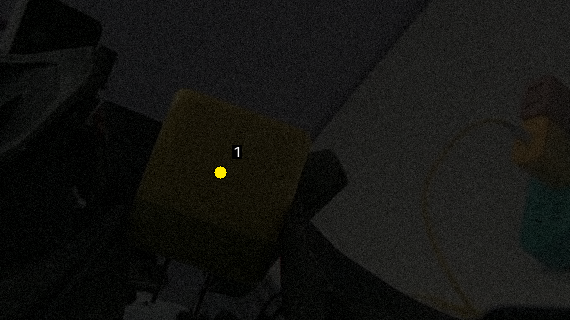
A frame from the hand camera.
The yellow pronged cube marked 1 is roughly 4 centimeters across.
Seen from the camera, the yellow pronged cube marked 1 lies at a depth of 13 centimeters.
